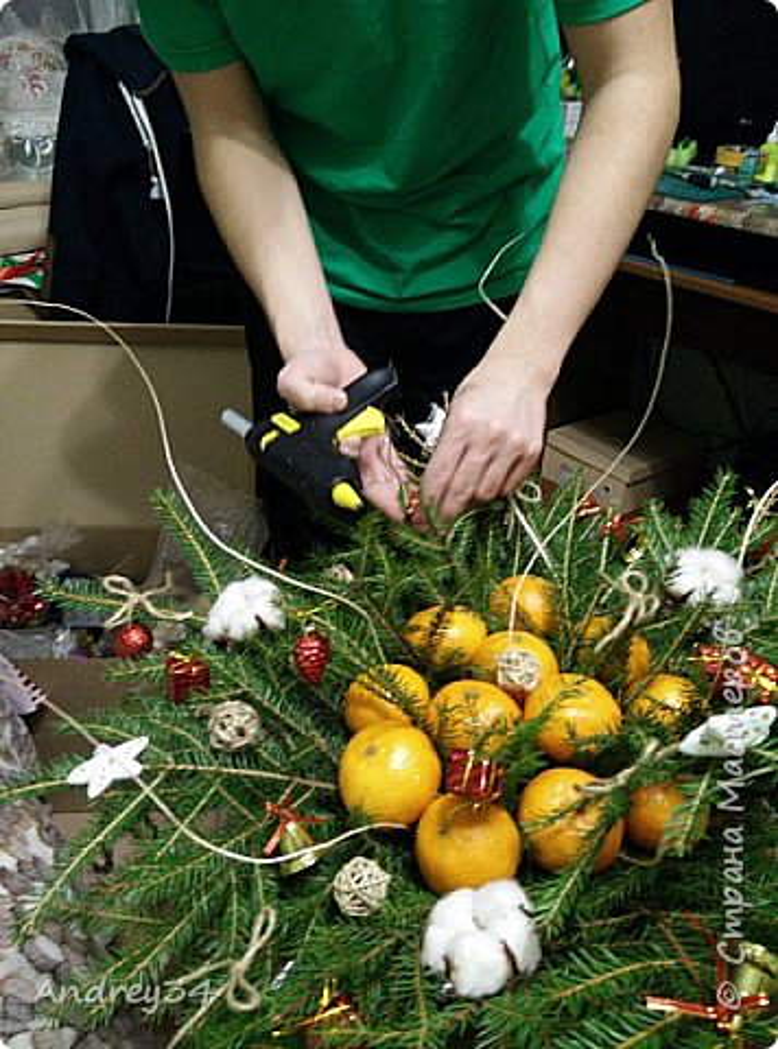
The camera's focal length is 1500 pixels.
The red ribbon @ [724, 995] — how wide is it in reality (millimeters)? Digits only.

67

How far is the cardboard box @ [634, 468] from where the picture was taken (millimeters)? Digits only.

2147

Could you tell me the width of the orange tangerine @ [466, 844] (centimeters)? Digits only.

6.4

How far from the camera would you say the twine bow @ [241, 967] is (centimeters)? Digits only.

86.6

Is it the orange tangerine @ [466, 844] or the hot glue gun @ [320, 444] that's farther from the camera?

hot glue gun

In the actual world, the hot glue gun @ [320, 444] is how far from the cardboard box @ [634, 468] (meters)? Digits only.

1.054

